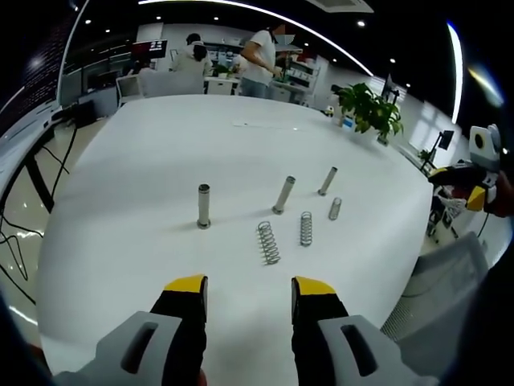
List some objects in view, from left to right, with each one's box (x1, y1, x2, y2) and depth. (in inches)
1. gray chair: [139, 72, 203, 98]; 29.6 in
2. metal pin: [197, 184, 210, 229]; 7.5 in
3. green potted plant: [214, 64, 230, 78]; 107.8 in
4. metal spring: [257, 221, 280, 265]; 7.9 in
5. metal pin: [272, 176, 296, 215]; 9.3 in
6. metal spring: [300, 211, 312, 247]; 9.4 in
7. metal pin: [328, 197, 342, 220]; 10.5 in
8. green potted plant: [338, 84, 403, 144]; 23.3 in

